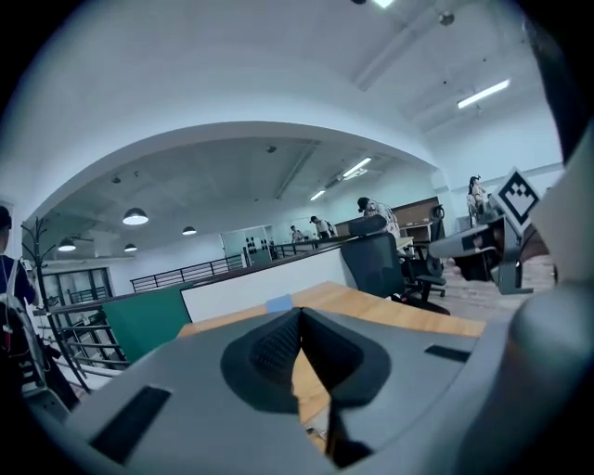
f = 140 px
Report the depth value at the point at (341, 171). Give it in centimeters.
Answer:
469.3 cm or so.
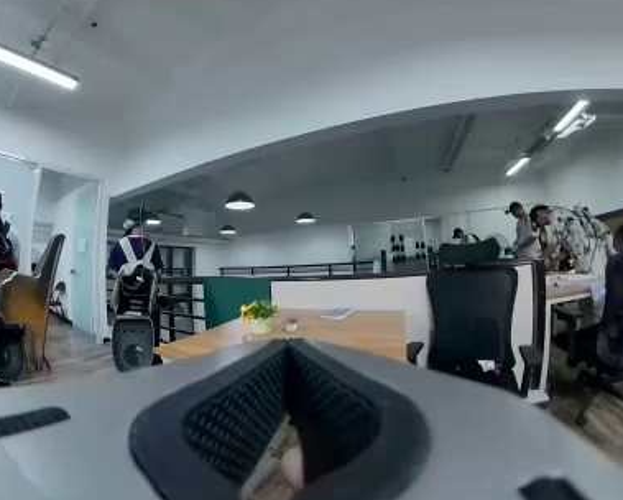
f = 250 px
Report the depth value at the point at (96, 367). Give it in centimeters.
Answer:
198.5 cm or so.
